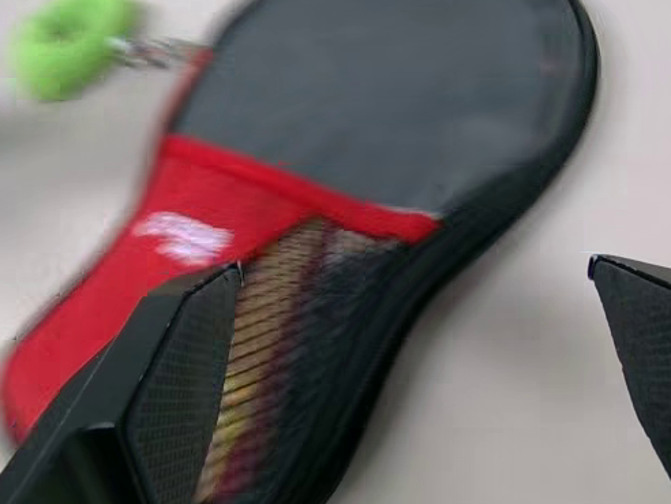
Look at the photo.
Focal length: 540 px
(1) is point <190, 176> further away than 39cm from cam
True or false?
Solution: false
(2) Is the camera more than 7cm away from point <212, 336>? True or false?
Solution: true
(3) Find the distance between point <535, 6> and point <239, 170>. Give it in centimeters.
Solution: They're about 14.1cm apart.
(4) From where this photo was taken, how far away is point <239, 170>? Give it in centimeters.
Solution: It's roughly 21.4cm from the lens.
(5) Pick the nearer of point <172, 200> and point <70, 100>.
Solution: Point <172, 200> is in front.
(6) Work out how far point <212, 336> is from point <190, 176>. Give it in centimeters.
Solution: About 14.3cm, straight-line.
